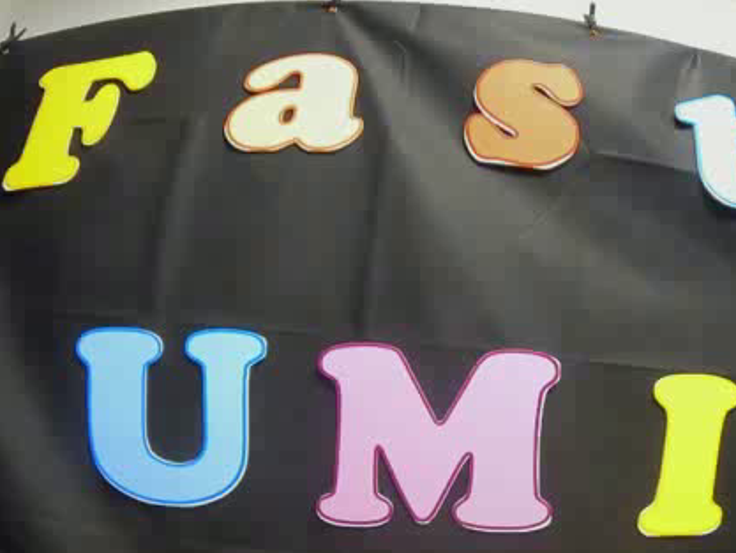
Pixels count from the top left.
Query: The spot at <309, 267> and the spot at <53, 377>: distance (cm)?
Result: 49.0 centimetres.
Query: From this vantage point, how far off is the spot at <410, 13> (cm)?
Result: 100.6 centimetres.
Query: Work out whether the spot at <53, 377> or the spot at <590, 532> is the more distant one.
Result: The spot at <53, 377>.
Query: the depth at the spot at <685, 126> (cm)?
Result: 92.1 centimetres.
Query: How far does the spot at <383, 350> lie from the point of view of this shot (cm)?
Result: 83.5 centimetres.
